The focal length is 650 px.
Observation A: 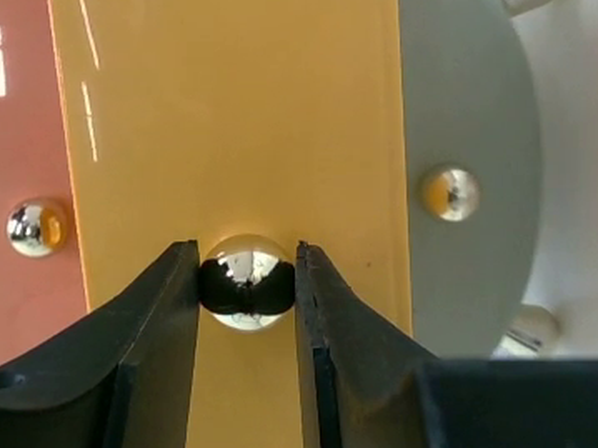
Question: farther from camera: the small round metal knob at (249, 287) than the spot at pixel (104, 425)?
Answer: yes

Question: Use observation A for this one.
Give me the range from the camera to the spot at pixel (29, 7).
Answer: 22.1 cm

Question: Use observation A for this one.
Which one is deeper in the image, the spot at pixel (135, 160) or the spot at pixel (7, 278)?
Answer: the spot at pixel (7, 278)

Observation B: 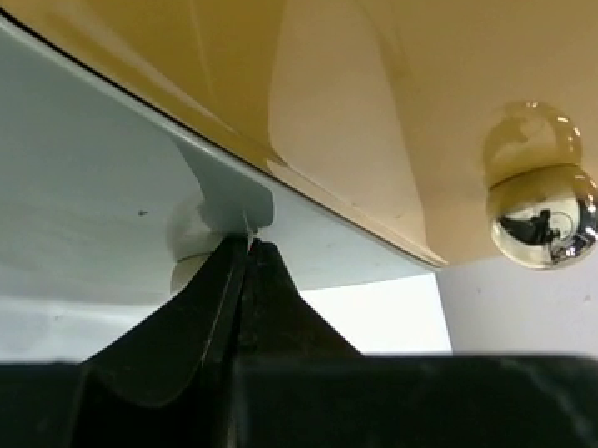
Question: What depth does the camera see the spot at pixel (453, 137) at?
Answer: 11.6 cm

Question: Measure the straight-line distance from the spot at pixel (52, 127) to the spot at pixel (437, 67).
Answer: 5.6 cm

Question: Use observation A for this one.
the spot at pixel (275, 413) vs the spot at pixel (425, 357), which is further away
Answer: the spot at pixel (275, 413)

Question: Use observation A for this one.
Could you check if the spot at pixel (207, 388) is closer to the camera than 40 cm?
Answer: yes

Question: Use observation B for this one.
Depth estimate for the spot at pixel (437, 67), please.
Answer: 9.2 cm

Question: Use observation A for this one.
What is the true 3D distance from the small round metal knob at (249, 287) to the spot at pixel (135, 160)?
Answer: 3.8 cm

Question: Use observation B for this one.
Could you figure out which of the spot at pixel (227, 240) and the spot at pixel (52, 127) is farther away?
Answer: the spot at pixel (227, 240)

